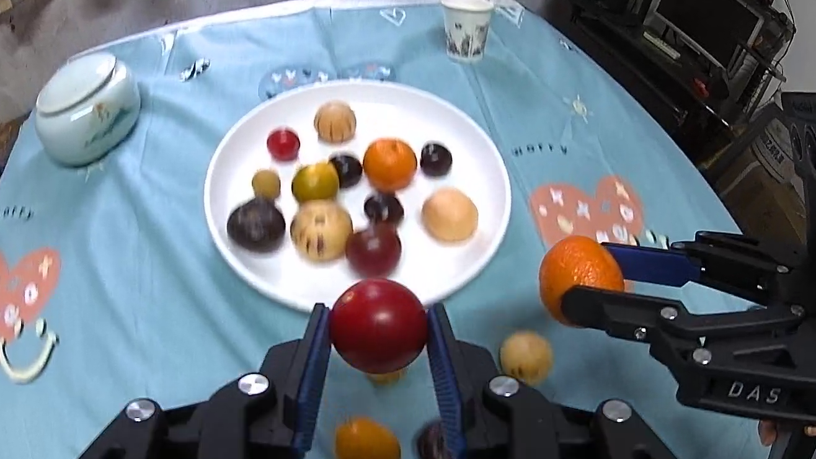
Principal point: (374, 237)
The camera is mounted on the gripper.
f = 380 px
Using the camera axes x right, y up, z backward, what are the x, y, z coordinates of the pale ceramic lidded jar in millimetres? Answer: [-292, 103, -293]
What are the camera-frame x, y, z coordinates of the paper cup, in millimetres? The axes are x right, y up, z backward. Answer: [116, 246, -447]
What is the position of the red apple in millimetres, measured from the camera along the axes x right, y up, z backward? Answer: [0, -34, -109]
